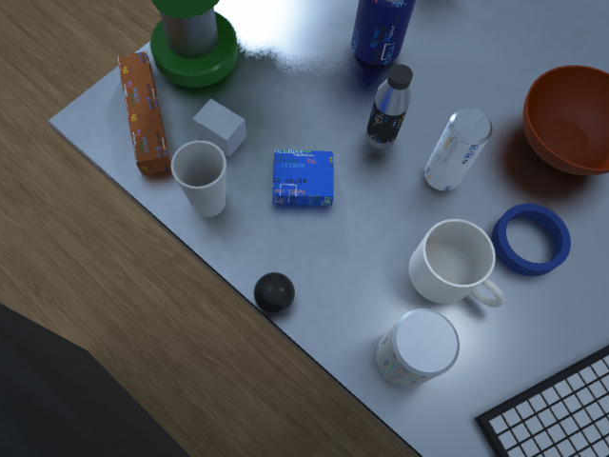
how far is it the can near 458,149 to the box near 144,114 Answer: 43 centimetres.
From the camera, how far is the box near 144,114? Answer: 77 centimetres.
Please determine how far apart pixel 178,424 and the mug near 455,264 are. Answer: 100 centimetres.
